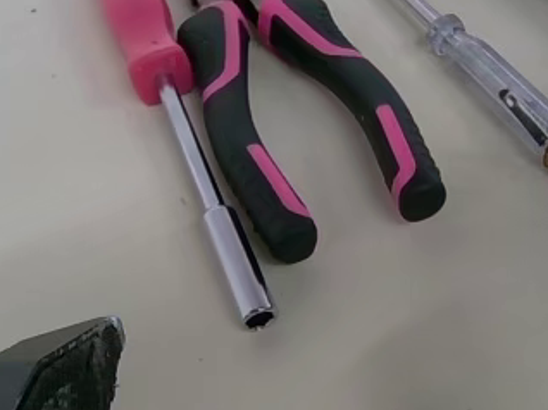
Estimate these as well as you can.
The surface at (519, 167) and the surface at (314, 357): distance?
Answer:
0.083 meters
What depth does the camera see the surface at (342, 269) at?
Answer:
0.165 meters
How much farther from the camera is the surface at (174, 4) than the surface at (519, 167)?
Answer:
0.060 meters
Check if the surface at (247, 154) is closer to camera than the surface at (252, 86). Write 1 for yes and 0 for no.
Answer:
1
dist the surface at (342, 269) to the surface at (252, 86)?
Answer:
0.076 meters
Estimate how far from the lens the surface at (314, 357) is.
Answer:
0.148 meters
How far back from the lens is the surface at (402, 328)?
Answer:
0.152 meters
